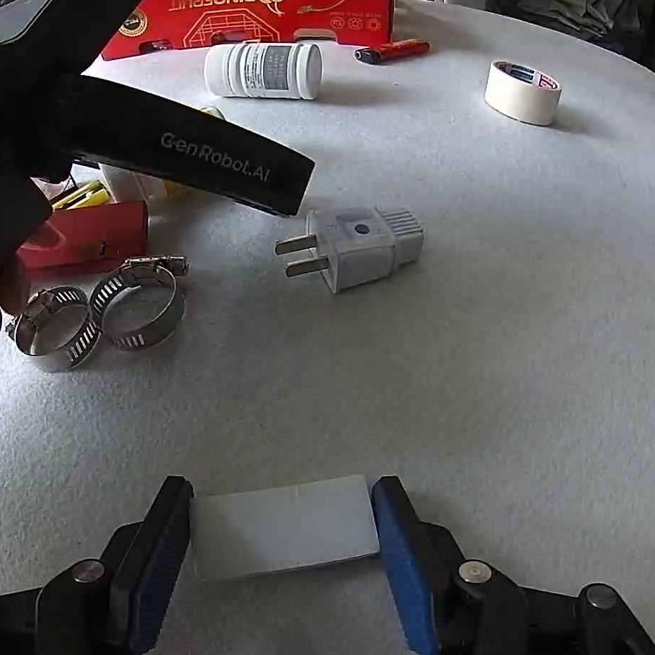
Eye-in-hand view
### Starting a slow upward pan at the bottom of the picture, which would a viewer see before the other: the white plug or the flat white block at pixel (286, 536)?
the flat white block

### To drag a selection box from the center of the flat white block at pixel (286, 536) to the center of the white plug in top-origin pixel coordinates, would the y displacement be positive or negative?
negative

